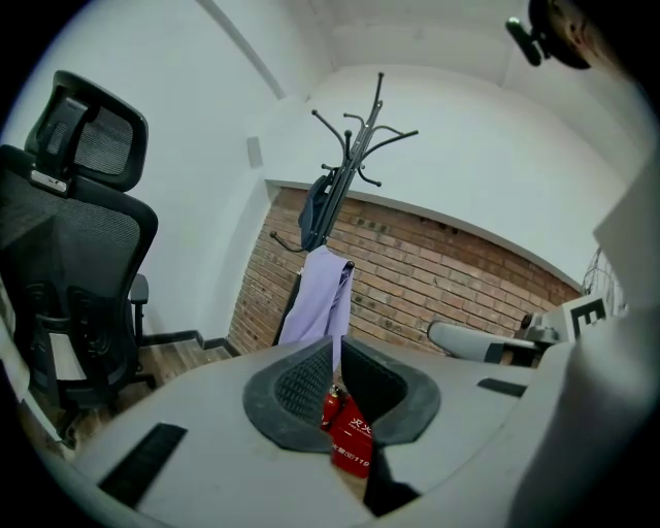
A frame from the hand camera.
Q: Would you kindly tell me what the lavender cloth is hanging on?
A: The coat rack.
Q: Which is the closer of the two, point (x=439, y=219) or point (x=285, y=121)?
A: point (x=439, y=219)
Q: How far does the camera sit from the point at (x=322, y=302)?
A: 347 millimetres
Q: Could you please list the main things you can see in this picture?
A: I can see an office chair, a coat rack, a lavender cloth, a dark hanging item, a brick wall section, a red item with white writing, and pale gripper parts with black pads.
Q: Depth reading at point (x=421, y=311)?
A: 681 millimetres
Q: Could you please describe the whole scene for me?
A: This is a wide, tilted view of a room with white walls and a section of exposed brick. A black mesh office chair stands on the left, and a dark coat rack with fabric hanging on it stands near the middle. Pale gripper parts with black pads fill the foreground, and a red item with white writing shows through a gap between them.
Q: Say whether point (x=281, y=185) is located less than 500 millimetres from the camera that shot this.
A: no
